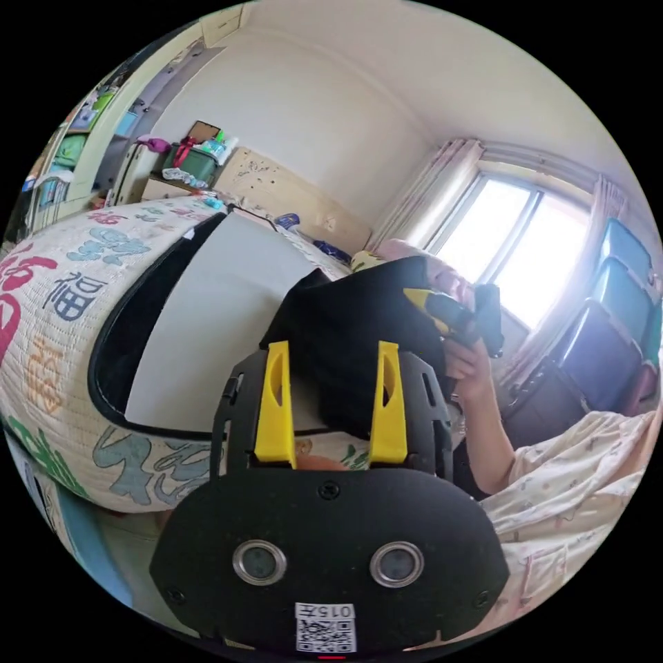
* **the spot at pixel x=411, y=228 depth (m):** 2.63
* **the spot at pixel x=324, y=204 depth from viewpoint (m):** 2.88
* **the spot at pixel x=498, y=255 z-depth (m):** 1.99
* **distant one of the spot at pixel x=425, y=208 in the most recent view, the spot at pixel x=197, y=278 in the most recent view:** spot at pixel x=425, y=208 in the most recent view
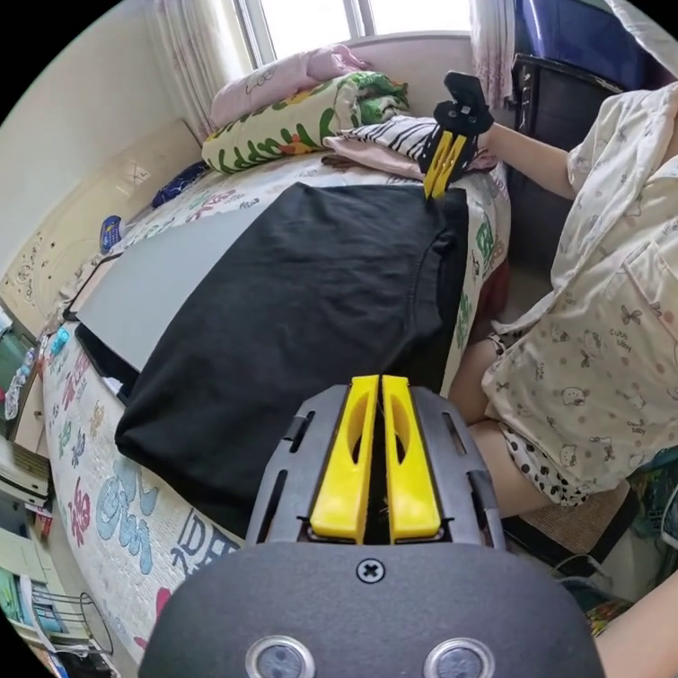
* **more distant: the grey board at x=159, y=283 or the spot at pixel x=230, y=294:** grey board at x=159, y=283
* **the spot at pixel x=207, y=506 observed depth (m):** 0.22
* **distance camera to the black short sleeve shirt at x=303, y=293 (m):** 0.35
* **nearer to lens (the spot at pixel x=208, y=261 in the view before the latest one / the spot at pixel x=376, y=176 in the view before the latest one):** spot at pixel x=208, y=261 in the view before the latest one
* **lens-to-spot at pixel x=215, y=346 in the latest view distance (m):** 0.34
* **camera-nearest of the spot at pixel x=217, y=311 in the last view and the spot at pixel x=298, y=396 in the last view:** spot at pixel x=298, y=396 in the last view
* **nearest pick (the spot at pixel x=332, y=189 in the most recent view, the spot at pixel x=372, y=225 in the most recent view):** spot at pixel x=372, y=225 in the most recent view
